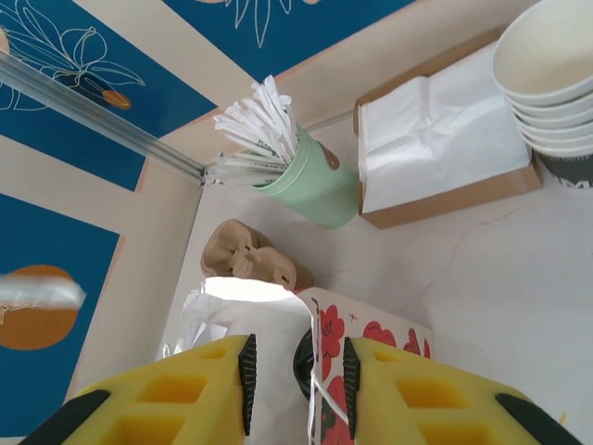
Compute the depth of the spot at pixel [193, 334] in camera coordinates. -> 0.311 m
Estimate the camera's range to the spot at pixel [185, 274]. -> 0.828 m
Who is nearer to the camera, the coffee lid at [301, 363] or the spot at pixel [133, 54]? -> The coffee lid at [301, 363]
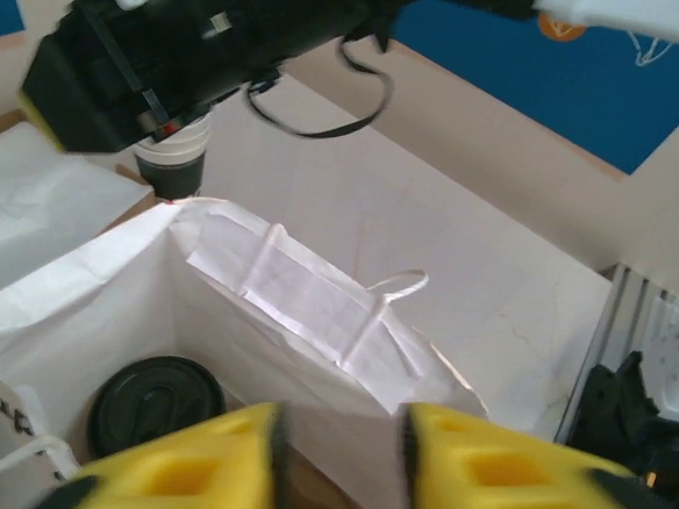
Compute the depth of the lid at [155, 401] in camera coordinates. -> 0.304 m
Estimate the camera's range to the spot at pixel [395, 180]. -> 0.700 m
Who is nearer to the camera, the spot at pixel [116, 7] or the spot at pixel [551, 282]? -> The spot at pixel [116, 7]
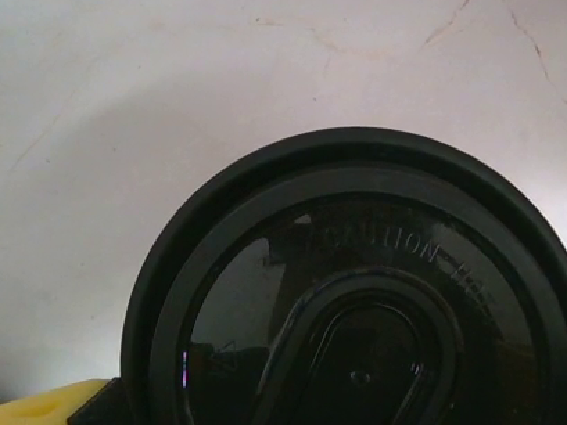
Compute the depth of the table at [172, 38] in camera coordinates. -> 0.220 m
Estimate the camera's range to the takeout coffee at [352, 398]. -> 0.090 m
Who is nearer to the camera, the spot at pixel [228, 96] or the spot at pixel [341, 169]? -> The spot at pixel [341, 169]
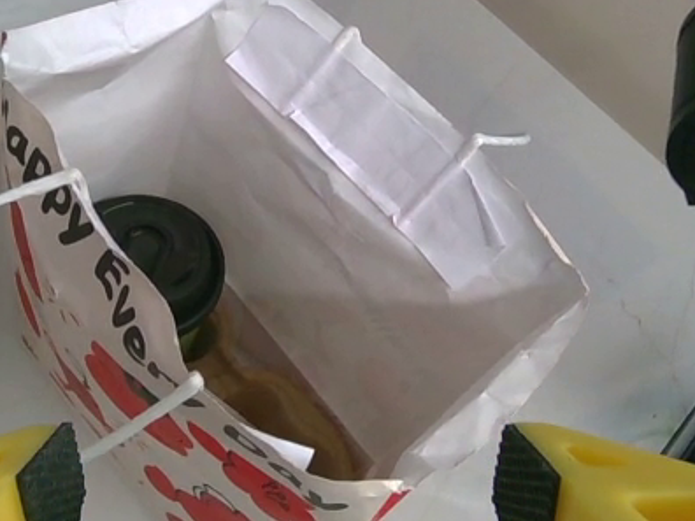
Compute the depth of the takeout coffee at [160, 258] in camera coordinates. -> 0.349 m
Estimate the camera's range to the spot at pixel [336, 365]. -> 0.400 m
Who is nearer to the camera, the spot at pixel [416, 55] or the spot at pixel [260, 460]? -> The spot at pixel [260, 460]
